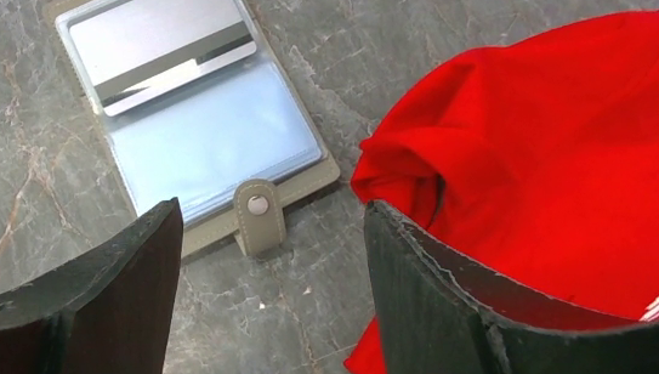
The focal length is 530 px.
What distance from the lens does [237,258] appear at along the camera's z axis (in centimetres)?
26.7

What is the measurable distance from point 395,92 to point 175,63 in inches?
4.71

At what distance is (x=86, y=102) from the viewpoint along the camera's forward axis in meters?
0.263

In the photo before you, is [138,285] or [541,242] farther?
[541,242]

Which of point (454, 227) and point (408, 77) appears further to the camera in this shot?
point (408, 77)

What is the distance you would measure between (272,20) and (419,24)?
3.29 inches

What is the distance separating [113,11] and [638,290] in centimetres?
30.8

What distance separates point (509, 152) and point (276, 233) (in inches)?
4.42

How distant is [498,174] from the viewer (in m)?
0.241

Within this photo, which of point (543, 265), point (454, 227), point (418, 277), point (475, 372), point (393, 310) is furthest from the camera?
point (543, 265)

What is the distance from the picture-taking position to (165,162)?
10.06 inches

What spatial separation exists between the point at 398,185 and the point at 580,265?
103 mm

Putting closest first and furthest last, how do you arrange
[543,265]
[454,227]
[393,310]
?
[393,310]
[454,227]
[543,265]

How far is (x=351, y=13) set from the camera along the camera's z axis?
0.295 meters

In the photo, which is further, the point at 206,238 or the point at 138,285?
the point at 206,238

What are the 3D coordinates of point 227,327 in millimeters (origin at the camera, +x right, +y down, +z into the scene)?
(-51, 69, 262)

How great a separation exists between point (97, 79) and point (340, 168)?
0.134 meters

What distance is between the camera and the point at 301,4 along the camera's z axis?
0.957 feet

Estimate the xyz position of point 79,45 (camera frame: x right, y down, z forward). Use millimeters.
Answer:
(-130, -73, 256)

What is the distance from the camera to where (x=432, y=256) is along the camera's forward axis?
0.103 meters

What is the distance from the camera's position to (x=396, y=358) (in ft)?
0.382

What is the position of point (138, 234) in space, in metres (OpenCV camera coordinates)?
(-0.041, 0.010, 0.110)

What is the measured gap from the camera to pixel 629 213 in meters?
0.290
